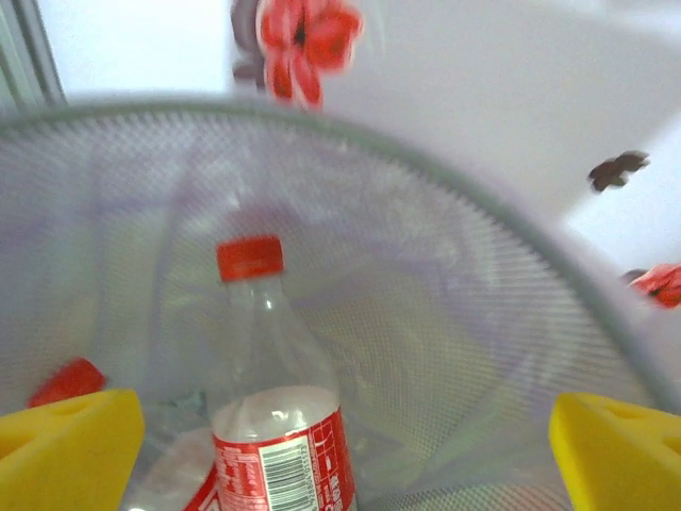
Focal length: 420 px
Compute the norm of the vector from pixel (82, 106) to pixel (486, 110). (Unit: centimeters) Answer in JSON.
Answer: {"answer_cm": 26.6}
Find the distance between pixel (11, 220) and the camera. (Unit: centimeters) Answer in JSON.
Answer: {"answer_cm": 14.1}
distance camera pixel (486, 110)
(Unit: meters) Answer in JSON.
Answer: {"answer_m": 0.309}
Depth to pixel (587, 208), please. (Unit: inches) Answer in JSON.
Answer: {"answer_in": 14.2}
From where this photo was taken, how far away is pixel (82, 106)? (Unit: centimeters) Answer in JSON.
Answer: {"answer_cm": 13.7}
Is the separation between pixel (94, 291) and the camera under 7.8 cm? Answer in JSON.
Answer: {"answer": false}
